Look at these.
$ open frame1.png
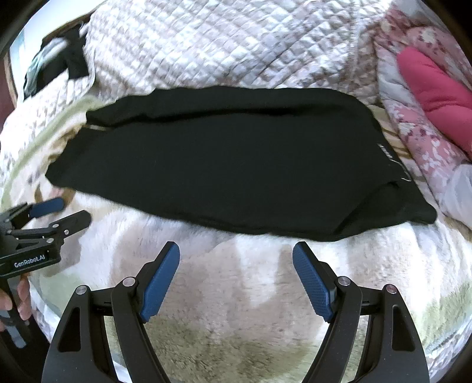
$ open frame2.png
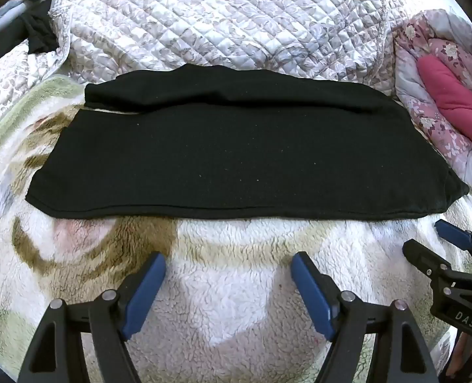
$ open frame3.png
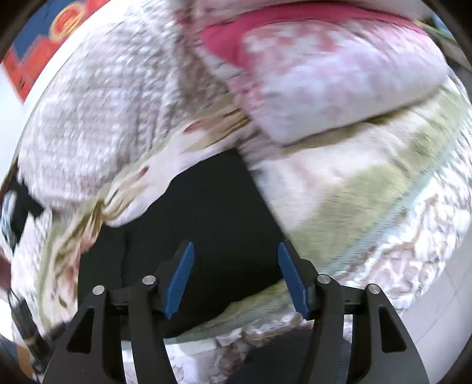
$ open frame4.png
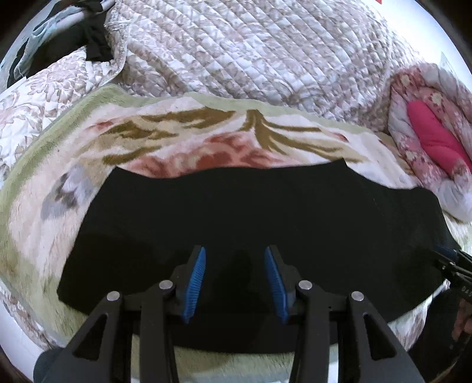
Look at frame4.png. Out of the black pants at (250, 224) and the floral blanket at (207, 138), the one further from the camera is the floral blanket.
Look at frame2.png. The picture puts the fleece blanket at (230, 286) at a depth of 0.105 meters.
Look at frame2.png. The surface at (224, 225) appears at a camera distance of 0.130 meters.
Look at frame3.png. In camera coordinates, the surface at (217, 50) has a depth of 0.267 meters.
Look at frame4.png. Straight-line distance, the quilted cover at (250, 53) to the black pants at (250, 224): 0.432 meters.
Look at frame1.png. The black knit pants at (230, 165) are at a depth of 0.174 meters.
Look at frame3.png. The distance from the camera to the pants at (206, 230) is 0.178 meters.
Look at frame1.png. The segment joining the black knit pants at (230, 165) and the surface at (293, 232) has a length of 0.087 meters.
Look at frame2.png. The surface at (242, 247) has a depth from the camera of 0.121 meters.
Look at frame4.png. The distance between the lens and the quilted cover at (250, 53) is 0.340 meters.
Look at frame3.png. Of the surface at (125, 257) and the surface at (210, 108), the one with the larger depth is the surface at (210, 108).
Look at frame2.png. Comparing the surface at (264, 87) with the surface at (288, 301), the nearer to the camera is the surface at (288, 301).
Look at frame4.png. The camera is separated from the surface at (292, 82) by 0.375 meters.
